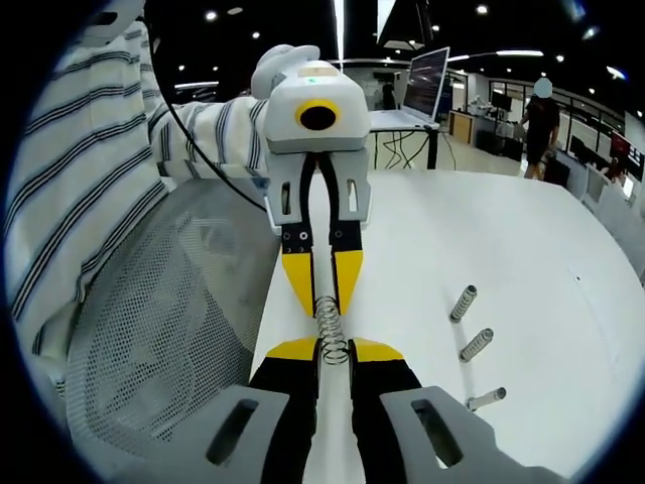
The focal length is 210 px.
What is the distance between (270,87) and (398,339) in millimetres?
264

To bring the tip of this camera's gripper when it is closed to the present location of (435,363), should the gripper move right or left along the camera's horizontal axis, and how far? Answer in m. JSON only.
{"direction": "right", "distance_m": 0.108}

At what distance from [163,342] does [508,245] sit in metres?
0.537

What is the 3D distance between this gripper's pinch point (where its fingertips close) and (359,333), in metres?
0.111

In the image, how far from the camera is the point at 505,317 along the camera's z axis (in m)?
0.202

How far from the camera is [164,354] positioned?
0.486 feet

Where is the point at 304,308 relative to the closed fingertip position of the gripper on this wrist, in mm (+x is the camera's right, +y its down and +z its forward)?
(-22, -19, 20)

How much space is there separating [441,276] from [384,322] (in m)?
0.113

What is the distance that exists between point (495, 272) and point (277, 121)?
0.347 metres

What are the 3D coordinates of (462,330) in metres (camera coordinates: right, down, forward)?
(0.156, 0.100, 0.206)

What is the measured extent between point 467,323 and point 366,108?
0.252 meters

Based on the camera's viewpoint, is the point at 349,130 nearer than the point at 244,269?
Yes

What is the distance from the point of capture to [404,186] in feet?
1.639

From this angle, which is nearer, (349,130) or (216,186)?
(349,130)

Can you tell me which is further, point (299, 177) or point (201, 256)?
point (201, 256)

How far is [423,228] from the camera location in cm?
36.1

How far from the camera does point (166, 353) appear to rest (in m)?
0.151

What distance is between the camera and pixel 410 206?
1.389ft

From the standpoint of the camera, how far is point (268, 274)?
0.333 m

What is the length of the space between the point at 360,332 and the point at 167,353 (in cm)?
21.6

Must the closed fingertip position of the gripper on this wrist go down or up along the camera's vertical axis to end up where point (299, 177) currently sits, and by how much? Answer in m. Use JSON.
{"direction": "up", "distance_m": 0.114}

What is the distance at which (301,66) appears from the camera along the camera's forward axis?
10.5 centimetres

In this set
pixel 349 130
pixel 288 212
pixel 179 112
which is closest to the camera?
pixel 349 130

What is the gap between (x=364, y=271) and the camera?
299mm

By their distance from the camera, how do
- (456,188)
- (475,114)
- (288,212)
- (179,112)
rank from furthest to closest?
(475,114) > (456,188) > (179,112) > (288,212)

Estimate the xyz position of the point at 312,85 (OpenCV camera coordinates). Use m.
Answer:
(-0.010, -0.092, 0.097)

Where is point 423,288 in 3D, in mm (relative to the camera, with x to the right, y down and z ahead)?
(123, 56, 262)
